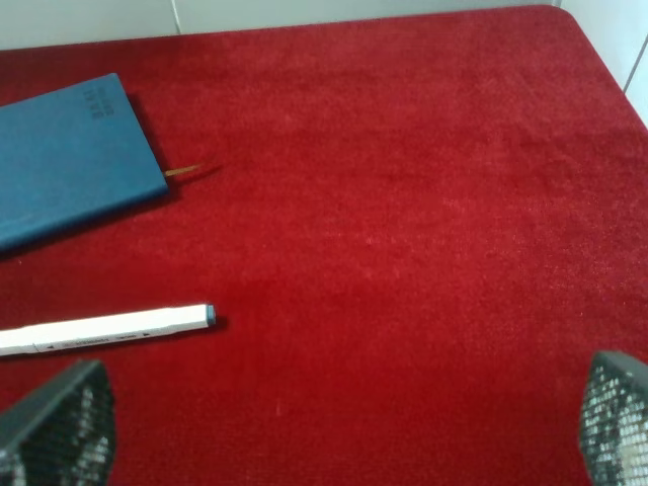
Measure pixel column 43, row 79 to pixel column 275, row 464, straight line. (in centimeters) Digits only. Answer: 46.0
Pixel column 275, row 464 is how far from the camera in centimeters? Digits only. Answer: 36.1
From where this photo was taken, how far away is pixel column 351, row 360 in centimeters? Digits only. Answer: 40.1
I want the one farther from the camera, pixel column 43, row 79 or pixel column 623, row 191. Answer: pixel column 43, row 79
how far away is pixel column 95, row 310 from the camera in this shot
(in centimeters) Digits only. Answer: 43.1
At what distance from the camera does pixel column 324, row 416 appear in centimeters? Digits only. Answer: 37.8
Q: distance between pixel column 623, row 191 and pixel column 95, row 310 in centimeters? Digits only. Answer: 41.5
